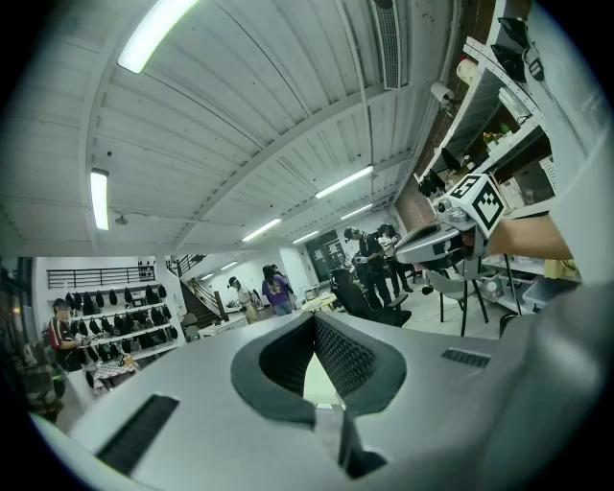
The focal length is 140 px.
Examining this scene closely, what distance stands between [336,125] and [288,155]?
833mm

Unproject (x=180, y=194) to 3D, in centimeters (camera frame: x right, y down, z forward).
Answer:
(-200.1, -74.6, 177.4)

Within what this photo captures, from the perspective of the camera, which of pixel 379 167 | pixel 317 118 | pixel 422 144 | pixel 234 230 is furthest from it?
pixel 234 230

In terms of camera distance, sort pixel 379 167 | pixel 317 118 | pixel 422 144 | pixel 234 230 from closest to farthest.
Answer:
pixel 317 118, pixel 422 144, pixel 379 167, pixel 234 230

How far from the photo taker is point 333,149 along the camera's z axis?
7.064 feet

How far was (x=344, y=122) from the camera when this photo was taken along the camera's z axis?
1.662m

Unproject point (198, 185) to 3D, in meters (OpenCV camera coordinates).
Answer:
(-1.674, -0.853, 1.803)

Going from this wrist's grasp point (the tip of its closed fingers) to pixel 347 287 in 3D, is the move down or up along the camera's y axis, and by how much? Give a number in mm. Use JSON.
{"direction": "down", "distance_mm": 369}

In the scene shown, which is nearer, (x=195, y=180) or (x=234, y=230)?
(x=195, y=180)

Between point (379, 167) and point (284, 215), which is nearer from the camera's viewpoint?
point (379, 167)

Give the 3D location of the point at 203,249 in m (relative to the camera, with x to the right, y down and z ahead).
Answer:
(-3.079, 0.242, 3.720)

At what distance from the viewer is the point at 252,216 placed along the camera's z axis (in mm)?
3437

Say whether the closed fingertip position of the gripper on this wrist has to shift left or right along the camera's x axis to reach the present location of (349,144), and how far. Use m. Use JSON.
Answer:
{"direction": "right", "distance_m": 0.688}

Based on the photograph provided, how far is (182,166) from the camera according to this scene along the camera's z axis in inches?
54.13

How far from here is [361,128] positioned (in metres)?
1.843

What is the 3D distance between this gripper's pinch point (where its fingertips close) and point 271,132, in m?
2.053

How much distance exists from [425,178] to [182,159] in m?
3.229

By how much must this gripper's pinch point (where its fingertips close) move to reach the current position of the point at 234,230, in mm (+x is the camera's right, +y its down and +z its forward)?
(-2076, -362, 3676)

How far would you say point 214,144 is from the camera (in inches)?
52.69

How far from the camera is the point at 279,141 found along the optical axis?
1622 mm

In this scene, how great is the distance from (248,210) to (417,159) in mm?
3960

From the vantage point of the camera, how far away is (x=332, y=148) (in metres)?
2.125

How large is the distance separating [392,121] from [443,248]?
2.811 metres

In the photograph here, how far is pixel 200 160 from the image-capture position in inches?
56.78

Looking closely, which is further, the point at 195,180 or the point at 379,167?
the point at 379,167

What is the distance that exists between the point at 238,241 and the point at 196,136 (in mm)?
3901

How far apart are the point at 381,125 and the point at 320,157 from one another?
3.798ft
